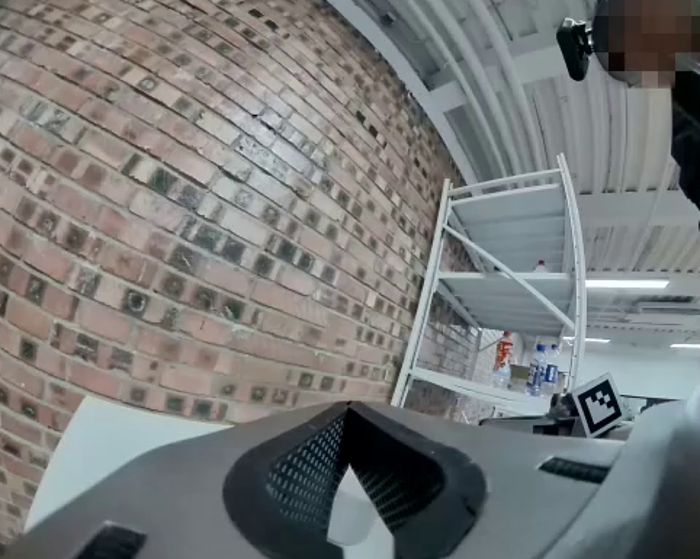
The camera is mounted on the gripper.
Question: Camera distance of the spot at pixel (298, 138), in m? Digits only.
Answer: 0.563

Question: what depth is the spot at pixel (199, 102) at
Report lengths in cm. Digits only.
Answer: 37.8

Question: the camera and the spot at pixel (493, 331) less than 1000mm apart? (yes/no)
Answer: no

